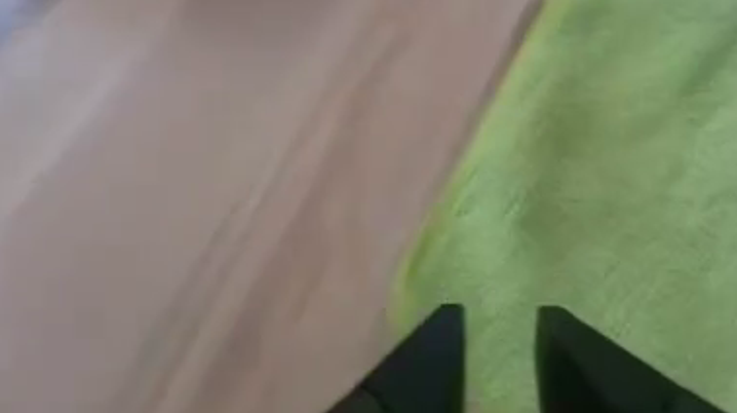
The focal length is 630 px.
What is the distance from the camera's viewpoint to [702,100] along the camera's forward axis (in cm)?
18.8

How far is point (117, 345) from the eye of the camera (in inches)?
6.30

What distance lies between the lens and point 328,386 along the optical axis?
0.16 m

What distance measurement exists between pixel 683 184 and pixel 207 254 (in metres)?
0.14

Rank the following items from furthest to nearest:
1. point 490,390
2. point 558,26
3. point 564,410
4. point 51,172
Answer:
point 558,26
point 51,172
point 490,390
point 564,410

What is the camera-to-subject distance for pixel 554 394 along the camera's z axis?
0.09 m

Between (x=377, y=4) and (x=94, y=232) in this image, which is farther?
(x=377, y=4)

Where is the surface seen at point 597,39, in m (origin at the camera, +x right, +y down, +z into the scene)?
(0.074, -0.054, 0.197)

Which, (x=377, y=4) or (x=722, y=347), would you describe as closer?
(x=722, y=347)

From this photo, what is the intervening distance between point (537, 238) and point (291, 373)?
0.07m

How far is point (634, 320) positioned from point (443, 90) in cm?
8.6

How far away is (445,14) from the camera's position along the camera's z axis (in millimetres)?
200

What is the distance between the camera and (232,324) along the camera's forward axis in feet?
0.53

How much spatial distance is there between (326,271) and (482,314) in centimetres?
4.2

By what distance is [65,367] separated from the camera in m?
0.16

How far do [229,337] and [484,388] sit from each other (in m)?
0.07

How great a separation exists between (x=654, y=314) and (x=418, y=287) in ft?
0.21

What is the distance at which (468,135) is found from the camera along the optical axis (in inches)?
7.22

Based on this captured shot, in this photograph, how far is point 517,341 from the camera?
15.9 centimetres

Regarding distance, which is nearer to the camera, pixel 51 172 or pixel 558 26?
pixel 51 172

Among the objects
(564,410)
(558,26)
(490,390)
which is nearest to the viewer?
(564,410)

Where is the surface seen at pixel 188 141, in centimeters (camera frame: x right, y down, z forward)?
(-4.9, -1.8, 18.2)

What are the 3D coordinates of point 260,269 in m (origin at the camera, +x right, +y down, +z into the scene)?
(-0.027, 0.016, 0.167)
